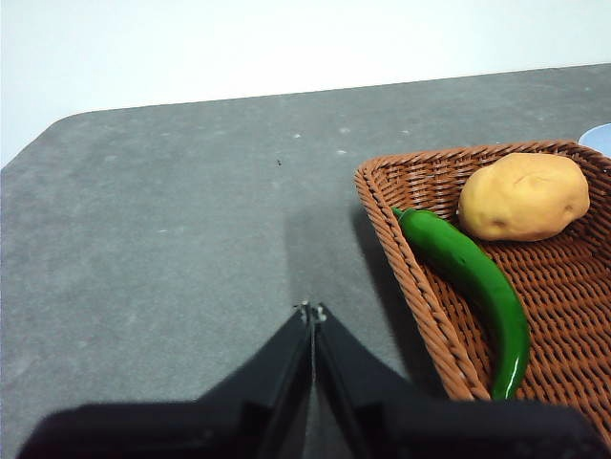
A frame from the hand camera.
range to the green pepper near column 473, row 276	0.264 meters.
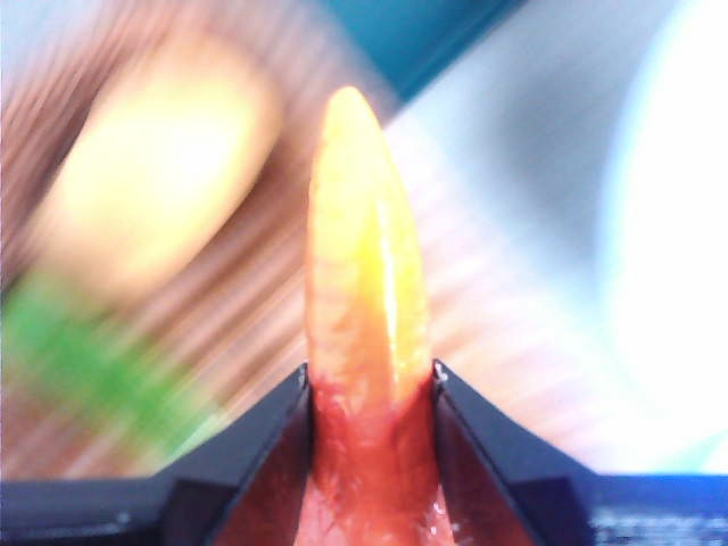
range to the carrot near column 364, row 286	0.106 meters.
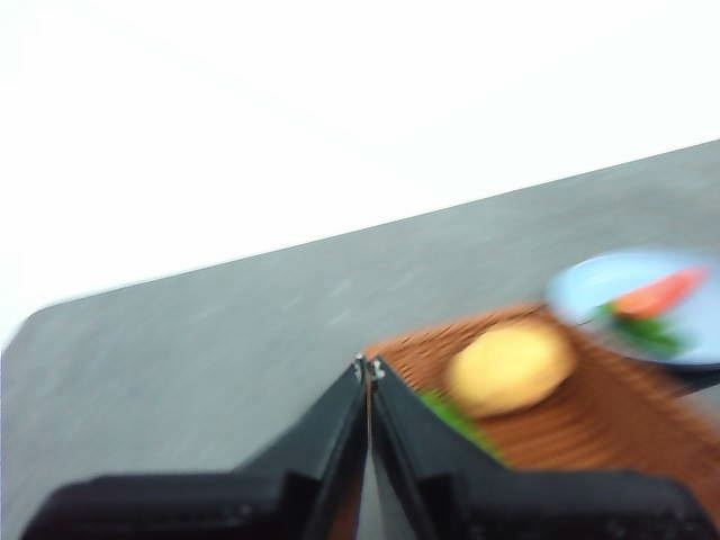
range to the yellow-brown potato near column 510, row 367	0.379 meters.
